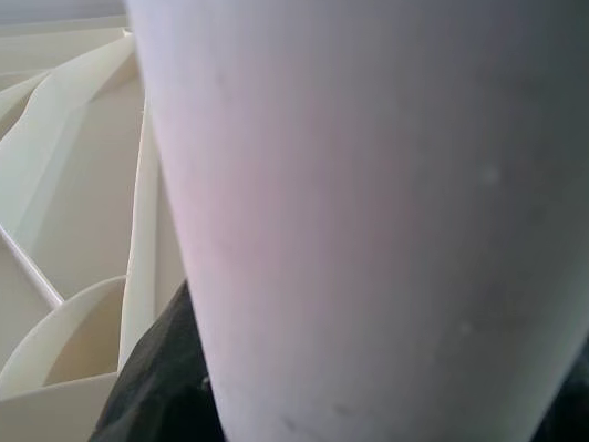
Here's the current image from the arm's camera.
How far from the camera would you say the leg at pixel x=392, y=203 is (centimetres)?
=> Around 4.7 cm
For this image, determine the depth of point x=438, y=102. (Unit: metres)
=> Around 0.042 m
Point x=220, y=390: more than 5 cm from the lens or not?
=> Yes
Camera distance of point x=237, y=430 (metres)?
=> Around 0.061 m
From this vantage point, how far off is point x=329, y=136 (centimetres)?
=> Around 4.5 cm
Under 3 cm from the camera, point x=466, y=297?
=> No
